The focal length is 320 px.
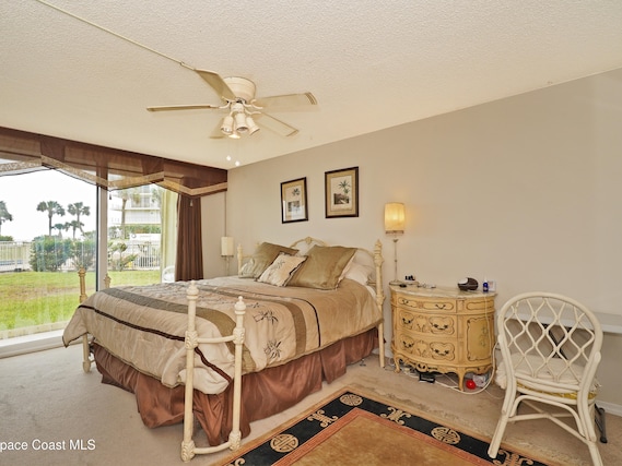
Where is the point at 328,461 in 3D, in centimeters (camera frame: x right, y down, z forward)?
(10, 134, 190)

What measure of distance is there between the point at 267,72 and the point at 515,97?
2.20m

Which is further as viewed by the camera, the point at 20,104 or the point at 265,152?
the point at 265,152

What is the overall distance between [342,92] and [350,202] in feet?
5.04

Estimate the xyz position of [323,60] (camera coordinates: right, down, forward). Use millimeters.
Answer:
(79, -1196, 2248)

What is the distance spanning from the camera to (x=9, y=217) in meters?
3.64

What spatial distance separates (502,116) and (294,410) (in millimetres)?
3088

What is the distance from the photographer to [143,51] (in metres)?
2.07

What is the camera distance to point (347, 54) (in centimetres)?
217

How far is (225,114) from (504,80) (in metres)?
2.44

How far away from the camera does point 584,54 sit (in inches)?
90.4

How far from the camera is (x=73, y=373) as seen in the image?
3085 mm

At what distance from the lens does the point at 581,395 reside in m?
1.80

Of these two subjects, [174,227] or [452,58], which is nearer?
[452,58]

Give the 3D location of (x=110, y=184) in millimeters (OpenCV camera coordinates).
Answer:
(-2706, -649, 4256)

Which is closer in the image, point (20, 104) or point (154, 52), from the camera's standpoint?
point (154, 52)

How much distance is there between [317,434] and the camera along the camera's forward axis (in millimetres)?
2152

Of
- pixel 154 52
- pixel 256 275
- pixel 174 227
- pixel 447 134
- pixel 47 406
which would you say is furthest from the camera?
pixel 174 227

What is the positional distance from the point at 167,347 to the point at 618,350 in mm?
3276

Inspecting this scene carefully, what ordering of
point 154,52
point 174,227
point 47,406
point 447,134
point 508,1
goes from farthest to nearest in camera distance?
point 174,227, point 447,134, point 47,406, point 154,52, point 508,1

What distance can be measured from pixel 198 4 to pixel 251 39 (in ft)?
1.25

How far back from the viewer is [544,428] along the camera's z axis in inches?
90.2

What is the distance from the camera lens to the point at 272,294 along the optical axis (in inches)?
123
